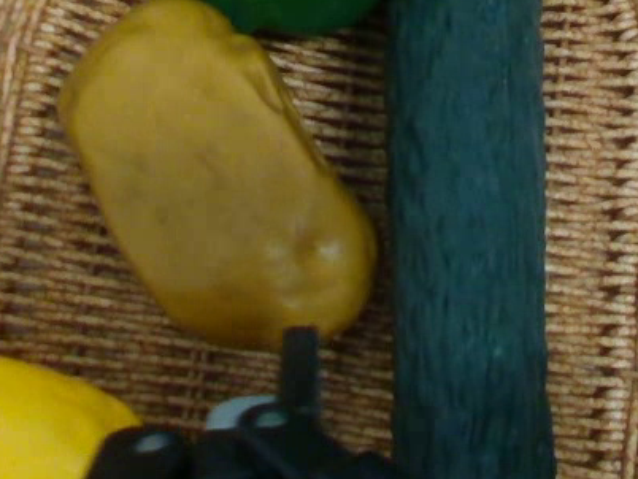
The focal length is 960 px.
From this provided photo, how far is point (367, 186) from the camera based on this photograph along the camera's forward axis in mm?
263

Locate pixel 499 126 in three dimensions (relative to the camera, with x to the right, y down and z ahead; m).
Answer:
(0.041, -0.026, 0.221)

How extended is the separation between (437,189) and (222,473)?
0.101 m

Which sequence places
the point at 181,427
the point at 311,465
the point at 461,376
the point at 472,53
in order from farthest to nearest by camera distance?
the point at 181,427
the point at 472,53
the point at 461,376
the point at 311,465

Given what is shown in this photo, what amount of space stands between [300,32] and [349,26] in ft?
0.063

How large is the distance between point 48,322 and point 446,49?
127mm

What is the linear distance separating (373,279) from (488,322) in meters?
0.030

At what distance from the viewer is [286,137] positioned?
21.7 centimetres

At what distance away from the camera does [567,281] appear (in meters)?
0.256

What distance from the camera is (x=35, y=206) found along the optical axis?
0.869ft

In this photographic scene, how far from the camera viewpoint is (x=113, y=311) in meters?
0.259

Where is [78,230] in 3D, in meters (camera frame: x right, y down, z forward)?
(-0.065, -0.002, 0.263)

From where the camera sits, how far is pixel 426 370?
203 mm

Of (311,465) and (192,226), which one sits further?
(192,226)

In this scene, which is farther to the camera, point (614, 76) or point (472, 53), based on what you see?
point (614, 76)

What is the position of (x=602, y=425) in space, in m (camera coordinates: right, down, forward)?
(0.073, 0.048, 0.246)

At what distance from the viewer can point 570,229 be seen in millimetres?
259

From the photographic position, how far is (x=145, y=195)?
21.6 centimetres

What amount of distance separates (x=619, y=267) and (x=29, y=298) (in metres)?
0.158

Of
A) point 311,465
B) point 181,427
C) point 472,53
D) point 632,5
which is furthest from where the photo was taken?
point 632,5

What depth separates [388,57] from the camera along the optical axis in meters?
0.238

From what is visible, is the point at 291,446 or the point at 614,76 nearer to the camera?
the point at 291,446

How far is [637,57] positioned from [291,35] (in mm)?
96
